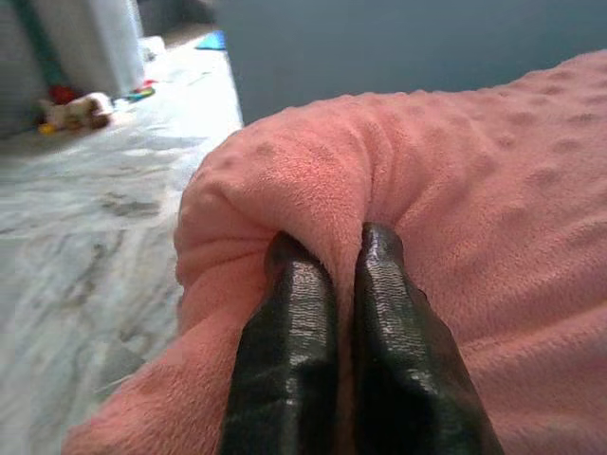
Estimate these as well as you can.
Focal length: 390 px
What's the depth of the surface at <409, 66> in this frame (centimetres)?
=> 32.1 cm
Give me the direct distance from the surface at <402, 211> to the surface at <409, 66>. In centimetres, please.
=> 25.4 cm
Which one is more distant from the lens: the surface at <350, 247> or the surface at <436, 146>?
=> The surface at <436, 146>
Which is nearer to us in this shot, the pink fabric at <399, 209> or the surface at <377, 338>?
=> The surface at <377, 338>
